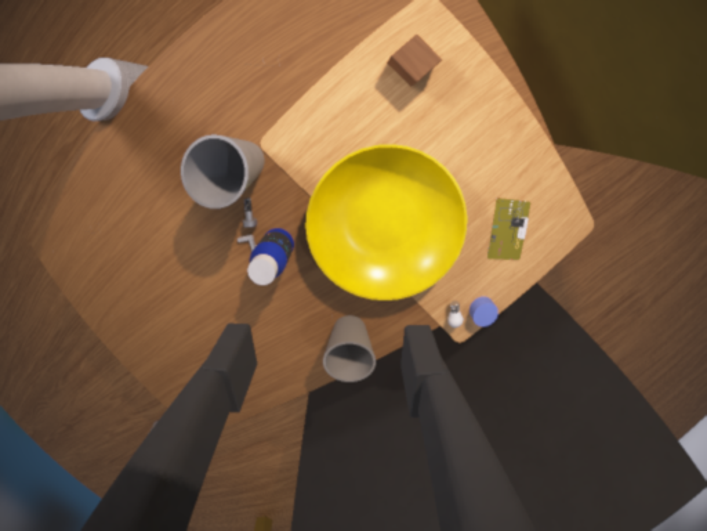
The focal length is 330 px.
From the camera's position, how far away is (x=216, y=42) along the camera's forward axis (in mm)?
323

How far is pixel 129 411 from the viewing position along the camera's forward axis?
174.9cm

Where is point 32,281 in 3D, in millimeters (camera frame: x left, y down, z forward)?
(1960, 97, 1369)

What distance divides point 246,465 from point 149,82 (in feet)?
7.524

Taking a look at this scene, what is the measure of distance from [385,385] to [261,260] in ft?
2.320

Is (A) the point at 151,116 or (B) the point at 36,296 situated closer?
(A) the point at 151,116

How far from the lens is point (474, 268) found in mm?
443

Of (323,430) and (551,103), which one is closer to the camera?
(551,103)

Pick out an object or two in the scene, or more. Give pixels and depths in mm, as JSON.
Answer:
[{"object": "bowl", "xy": [387, 221], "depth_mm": 413}, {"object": "cube", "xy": [413, 60], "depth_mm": 304}, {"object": "bottle", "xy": [271, 256], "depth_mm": 354}, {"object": "bolt", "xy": [249, 215], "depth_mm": 398}, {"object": "card", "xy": [508, 228], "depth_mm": 419}, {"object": "cup", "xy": [220, 169], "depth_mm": 362}]

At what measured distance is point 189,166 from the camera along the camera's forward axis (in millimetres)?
297

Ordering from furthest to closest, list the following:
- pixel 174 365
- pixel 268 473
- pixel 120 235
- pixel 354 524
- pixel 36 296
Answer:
pixel 268 473 → pixel 36 296 → pixel 354 524 → pixel 174 365 → pixel 120 235

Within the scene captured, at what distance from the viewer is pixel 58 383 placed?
1.703m

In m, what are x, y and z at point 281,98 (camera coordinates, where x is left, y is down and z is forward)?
(0.086, -0.197, 0.356)

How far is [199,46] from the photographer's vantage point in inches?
12.73

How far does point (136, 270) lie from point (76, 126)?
1287mm

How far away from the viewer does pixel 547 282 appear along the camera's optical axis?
1.383 metres

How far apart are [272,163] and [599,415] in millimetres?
697

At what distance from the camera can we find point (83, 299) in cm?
46.3
